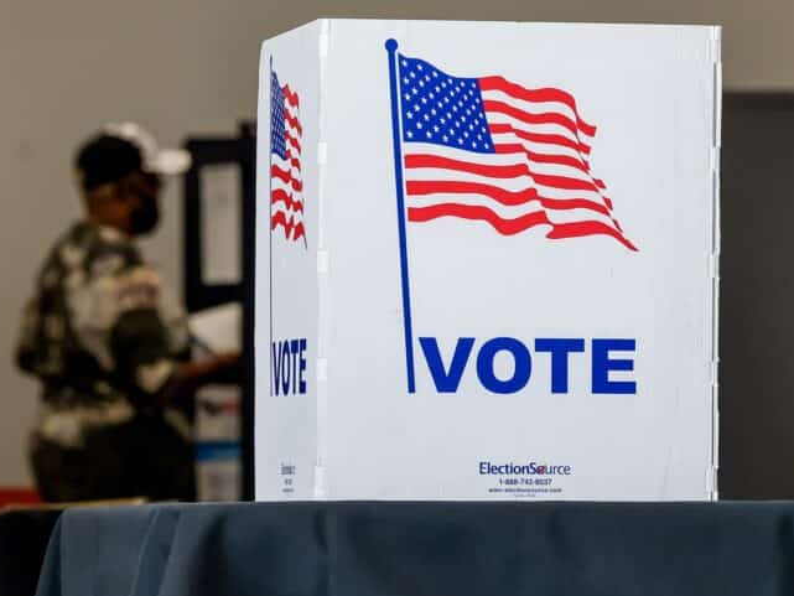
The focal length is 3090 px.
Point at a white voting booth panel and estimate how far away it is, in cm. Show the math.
Location: (486, 262)
Edge pixels: (452, 496), (523, 24)
Size in pixels = sqrt((523 - 452)^2 + (496 - 24)^2) = 477 px
Physical size: about 48.2 cm
Depth = focal length * physical size / size in pixels = 3090 * 48.2 / 477 = 312.2 cm
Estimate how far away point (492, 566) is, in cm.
289.6
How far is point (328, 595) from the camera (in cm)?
290.1
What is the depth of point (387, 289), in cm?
310.0
